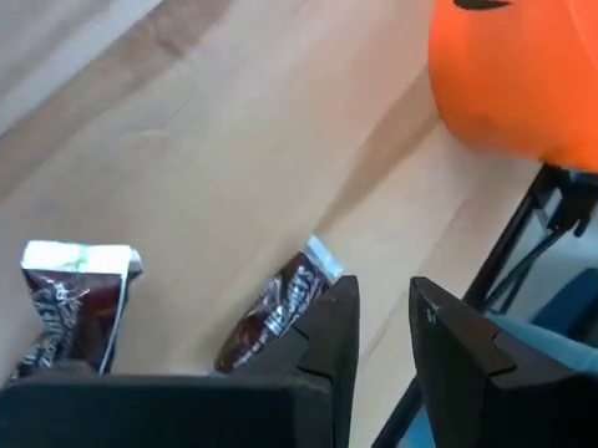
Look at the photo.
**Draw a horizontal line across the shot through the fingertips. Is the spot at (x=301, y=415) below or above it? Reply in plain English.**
The spot at (x=301, y=415) appears below the fingertips in the shot.

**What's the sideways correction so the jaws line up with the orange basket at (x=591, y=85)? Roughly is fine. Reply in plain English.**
The side offset from the fingertips to the orange basket at (x=591, y=85) works out to 75mm right.

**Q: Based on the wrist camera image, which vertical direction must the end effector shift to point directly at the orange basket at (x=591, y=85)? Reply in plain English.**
As shown by the wrist cam, the gripper reaches the orange basket at (x=591, y=85) in aim by moving up.

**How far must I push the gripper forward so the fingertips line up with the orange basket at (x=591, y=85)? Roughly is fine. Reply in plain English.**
Measured along the approach axis, the fingertips are short of the orange basket at (x=591, y=85) by 54mm.

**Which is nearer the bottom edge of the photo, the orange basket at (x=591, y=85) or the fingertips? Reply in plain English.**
The fingertips are closer to the bottom edge than the orange basket at (x=591, y=85).

